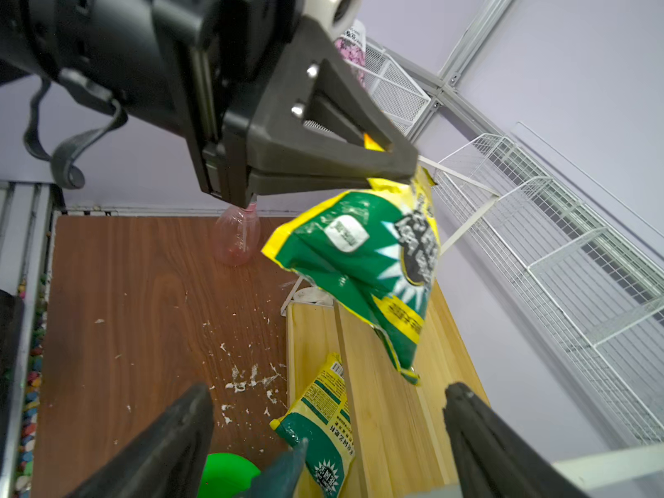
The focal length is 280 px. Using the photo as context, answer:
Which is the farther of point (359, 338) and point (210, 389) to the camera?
point (210, 389)

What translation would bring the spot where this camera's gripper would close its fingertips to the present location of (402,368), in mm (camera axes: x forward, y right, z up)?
(47, 37, -8)

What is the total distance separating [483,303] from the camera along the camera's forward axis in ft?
2.074

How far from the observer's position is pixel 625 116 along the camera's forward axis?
0.456m

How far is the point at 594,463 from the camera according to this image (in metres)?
0.155

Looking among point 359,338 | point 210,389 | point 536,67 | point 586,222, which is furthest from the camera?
point 536,67

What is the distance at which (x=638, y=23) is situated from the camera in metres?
0.441

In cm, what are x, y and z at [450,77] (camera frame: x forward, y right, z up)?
(65.8, 27.8, 37.8)

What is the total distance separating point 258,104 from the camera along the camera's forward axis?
10.4 cm

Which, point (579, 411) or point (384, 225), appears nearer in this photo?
point (384, 225)

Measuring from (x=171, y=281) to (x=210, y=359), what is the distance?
144mm

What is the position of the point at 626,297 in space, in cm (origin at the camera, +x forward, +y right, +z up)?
(46.8, 47.9, -7.4)

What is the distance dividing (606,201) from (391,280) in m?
0.565

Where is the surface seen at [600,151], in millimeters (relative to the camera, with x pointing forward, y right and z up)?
(482, 456, 155)

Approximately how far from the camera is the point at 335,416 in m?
0.411

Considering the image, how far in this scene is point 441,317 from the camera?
416 mm

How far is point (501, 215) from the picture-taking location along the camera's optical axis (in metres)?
0.607

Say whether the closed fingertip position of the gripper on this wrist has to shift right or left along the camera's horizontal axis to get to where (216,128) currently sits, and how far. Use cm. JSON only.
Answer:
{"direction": "left", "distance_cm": 4.5}

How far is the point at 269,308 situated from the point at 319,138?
0.458 m

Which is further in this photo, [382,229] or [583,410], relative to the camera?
[583,410]

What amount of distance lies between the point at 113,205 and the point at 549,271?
0.849 metres

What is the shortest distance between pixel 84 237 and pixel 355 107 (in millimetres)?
530

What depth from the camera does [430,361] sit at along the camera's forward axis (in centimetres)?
35.3

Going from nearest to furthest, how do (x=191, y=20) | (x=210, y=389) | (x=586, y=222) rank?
(x=191, y=20) < (x=210, y=389) < (x=586, y=222)

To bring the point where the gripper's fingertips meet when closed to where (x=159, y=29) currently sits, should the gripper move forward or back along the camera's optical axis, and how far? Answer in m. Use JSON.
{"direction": "back", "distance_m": 0.021}

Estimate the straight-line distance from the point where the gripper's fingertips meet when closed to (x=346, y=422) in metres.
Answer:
0.367

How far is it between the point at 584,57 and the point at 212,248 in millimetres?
751
